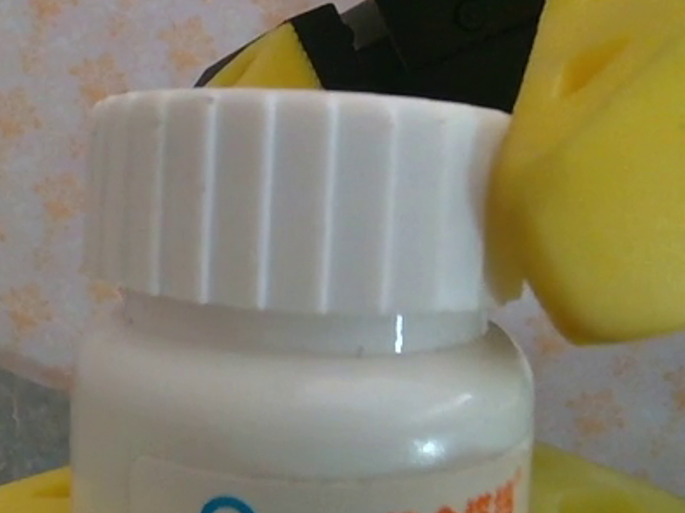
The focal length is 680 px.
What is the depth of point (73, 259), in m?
0.685
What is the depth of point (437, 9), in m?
0.129
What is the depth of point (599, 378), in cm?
65.2
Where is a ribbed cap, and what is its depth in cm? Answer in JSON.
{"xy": [293, 205], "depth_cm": 4.6}
